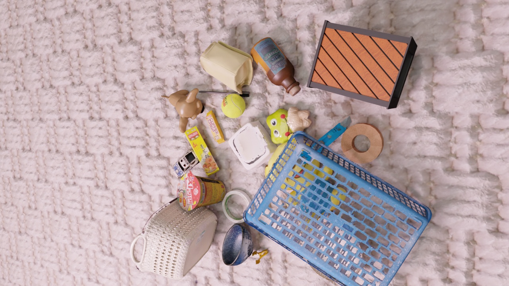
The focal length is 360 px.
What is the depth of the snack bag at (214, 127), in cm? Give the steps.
Opposite edges: (208, 111), (221, 143)
True size ≈ 9.8 cm
Apparent size = sqrt((221 - 208)^2 + (143 - 111)^2) = 35 px
Distance = focal length * true size / apparent size = 360 * 9.8 / 35 = 100.8 cm
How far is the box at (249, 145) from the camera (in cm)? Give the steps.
Opposite edges: (243, 126), (267, 162)
True size ≈ 11.5 cm
Apparent size = sqrt((267 - 243)^2 + (162 - 126)^2) = 43 px
Distance = focal length * true size / apparent size = 360 * 11.5 / 43 = 96.3 cm
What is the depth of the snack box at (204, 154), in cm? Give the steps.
Opposite edges: (189, 128), (214, 173)
True size ≈ 15.0 cm
Apparent size = sqrt((214 - 189)^2 + (173 - 128)^2) = 51 px
Distance = focal length * true size / apparent size = 360 * 15.0 / 51 = 105.9 cm
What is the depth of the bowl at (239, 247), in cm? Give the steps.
Opposite edges: (236, 223), (236, 265)
True size ≈ 11.7 cm
Apparent size = 265 - 223 = 42 px
Distance = focal length * true size / apparent size = 360 * 11.7 / 42 = 100.3 cm
